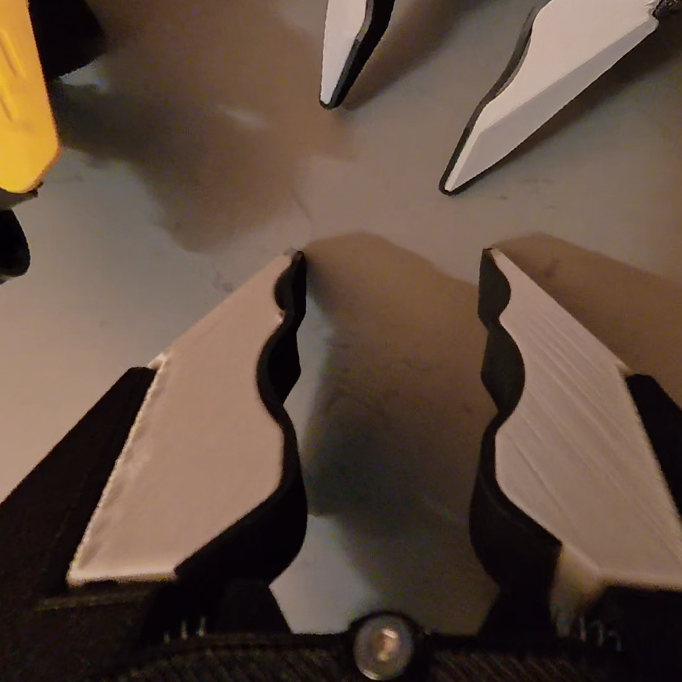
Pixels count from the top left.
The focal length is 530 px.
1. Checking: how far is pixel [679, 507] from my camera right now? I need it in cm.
~6.7 cm.
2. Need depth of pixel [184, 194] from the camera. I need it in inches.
~6.5 in.
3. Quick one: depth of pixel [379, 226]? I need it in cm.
~15.5 cm.
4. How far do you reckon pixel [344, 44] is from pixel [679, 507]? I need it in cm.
~13.0 cm.
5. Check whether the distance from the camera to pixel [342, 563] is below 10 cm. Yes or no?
No.
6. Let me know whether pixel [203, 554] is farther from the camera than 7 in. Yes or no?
No.
